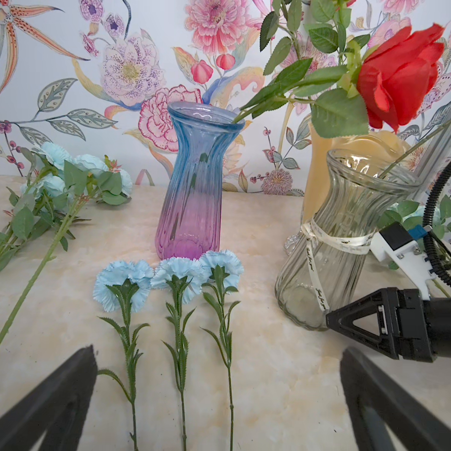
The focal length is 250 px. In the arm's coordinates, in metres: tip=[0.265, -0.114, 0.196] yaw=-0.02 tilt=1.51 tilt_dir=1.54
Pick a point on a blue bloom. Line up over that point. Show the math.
Blue bloom: at (178, 267)
Going straight down, the gripper lands: below the image
Error right in the image ≈ -0.029 m
Error up in the image ≈ 0.196 m
Image right, in the arm's axes = (cos(yaw), sin(yaw)) = (cos(-0.02), sin(-0.02)) = (1.000, -0.020)
Image up, in the arm's axes = (-sin(yaw), cos(yaw)) = (0.020, 1.000)
Move = error right · image right + error up · image up = -0.029 · (1.000, -0.020) + 0.196 · (0.020, 1.000) = (-0.025, 0.197) m
New position = tip + move = (0.265, -0.114) + (-0.025, 0.197) = (0.240, 0.083) m
Distance to move = √((-0.025)² + 0.197²) = 0.199 m
Lined up to begin with (within 0.02 m)? 0.199 ≥ 0.02, so no
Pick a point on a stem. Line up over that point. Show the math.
Stem: at (77, 204)
Going straight down, the gripper lands: below the image
Error right in the image ≈ -0.210 m
Error up in the image ≈ 0.313 m
Image right, in the arm's axes = (cos(yaw), sin(yaw)) = (cos(-0.02), sin(-0.02)) = (1.000, -0.020)
Image up, in the arm's axes = (-sin(yaw), cos(yaw)) = (0.020, 1.000)
Move = error right · image right + error up · image up = -0.210 · (1.000, -0.020) + 0.313 · (0.020, 1.000) = (-0.204, 0.317) m
New position = tip + move = (0.265, -0.114) + (-0.204, 0.317) = (0.061, 0.203) m
Distance to move = √((-0.204)² + 0.317²) = 0.377 m
Lined up to begin with (within 0.02 m)? 0.377 ≥ 0.02, so no
